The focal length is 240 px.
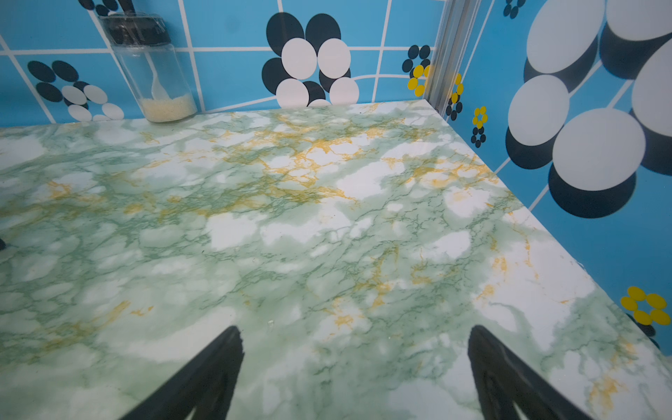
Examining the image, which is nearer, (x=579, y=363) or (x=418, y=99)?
(x=579, y=363)

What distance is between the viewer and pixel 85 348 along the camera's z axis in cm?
15.1

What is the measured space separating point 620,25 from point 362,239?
30.3 cm

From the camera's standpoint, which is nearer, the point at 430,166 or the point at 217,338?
the point at 217,338

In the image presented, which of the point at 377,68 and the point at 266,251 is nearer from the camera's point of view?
the point at 266,251

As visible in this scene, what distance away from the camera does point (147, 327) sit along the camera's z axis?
0.161m

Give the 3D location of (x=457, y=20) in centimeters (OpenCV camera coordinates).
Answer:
(18.0, -28.8, 39.1)

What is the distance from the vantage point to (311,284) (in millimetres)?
189

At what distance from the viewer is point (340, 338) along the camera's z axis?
0.539 ft

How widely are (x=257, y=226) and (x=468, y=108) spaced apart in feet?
1.276

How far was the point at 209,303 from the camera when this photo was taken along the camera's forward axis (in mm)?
174

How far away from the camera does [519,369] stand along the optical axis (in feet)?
0.222

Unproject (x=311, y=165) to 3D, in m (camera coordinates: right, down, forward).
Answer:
(-0.046, -0.047, 0.291)

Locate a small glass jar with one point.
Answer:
(149,69)

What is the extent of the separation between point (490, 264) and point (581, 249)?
146mm

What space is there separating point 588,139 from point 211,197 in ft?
1.322

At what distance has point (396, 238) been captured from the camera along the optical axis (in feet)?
0.738

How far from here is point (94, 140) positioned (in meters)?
0.294
